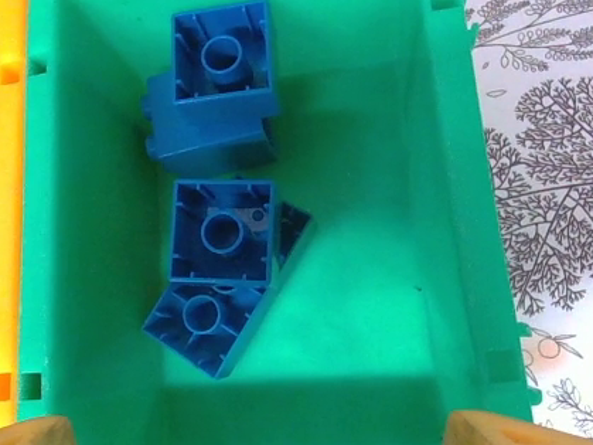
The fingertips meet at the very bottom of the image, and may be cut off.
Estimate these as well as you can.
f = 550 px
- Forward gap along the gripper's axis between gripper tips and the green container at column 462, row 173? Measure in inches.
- 2.0 in
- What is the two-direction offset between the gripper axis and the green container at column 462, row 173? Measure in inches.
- 1.9 in right, 1.2 in up
